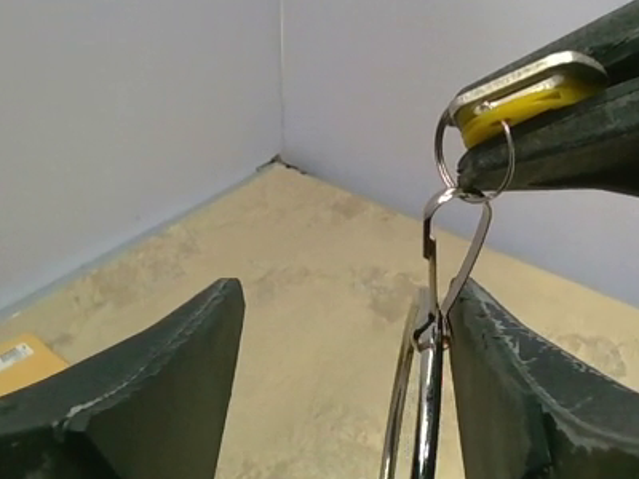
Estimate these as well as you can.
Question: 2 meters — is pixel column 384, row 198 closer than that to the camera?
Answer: yep

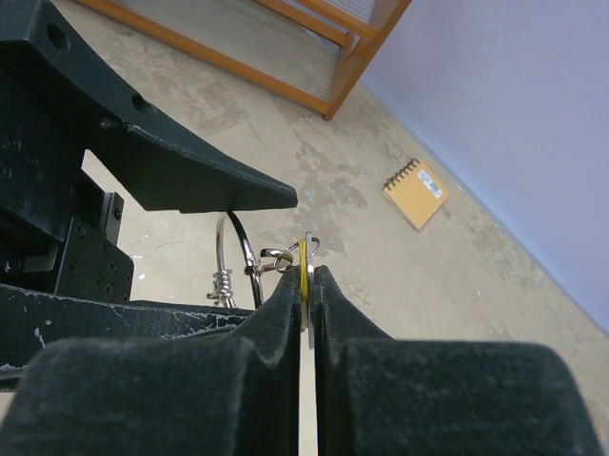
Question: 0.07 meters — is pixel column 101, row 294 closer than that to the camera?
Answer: nope

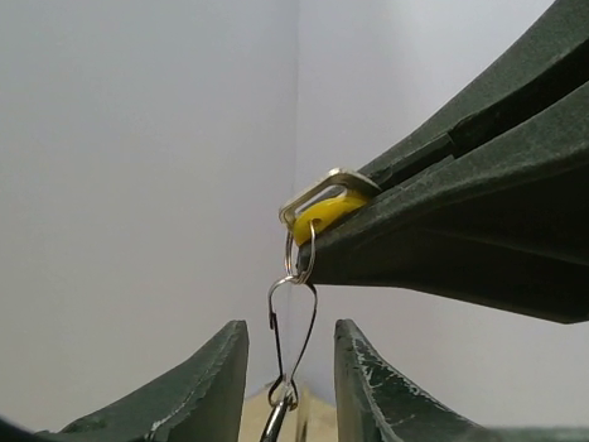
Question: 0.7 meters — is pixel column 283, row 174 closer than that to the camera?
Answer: nope

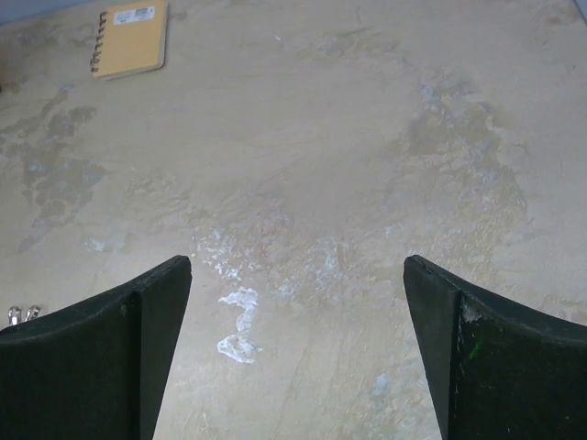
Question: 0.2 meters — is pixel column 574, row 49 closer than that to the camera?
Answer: nope

